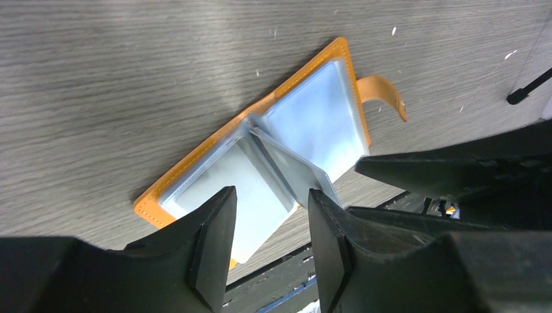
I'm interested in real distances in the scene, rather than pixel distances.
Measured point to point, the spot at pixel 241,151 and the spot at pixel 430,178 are 4.5 inches apart.
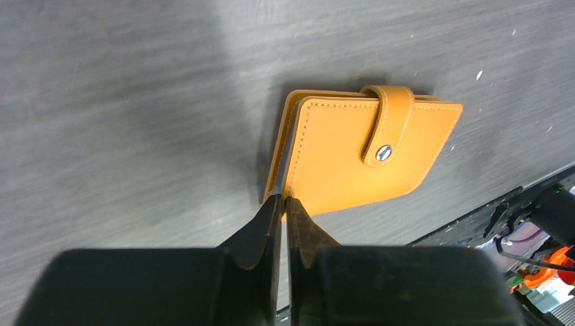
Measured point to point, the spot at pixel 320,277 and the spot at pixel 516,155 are 14.3 inches apart.
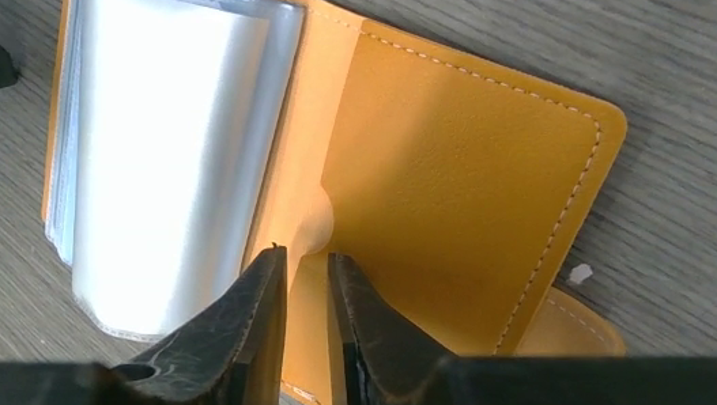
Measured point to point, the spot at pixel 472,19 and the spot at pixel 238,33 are 2.1 inches apart.
